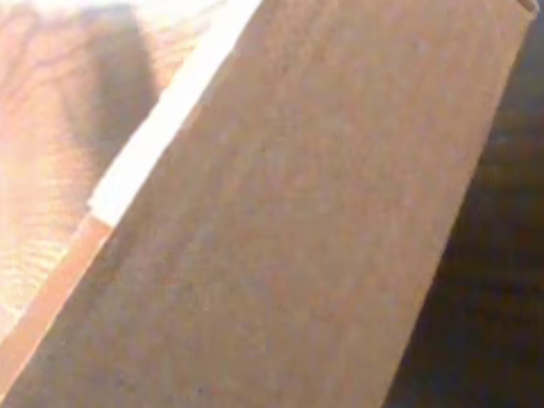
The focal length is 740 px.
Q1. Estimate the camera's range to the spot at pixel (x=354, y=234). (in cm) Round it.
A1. The z-distance from the camera to the spot at pixel (x=354, y=234) is 10 centimeters.

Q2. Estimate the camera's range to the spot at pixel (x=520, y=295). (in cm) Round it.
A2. The z-distance from the camera to the spot at pixel (x=520, y=295) is 15 centimeters.

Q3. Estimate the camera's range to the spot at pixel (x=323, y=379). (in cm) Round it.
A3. The z-distance from the camera to the spot at pixel (x=323, y=379) is 9 centimeters.

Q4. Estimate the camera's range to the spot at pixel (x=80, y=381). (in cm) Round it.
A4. The z-distance from the camera to the spot at pixel (x=80, y=381) is 8 centimeters.

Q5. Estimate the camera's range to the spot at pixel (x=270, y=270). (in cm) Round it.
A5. The z-distance from the camera to the spot at pixel (x=270, y=270) is 9 centimeters.

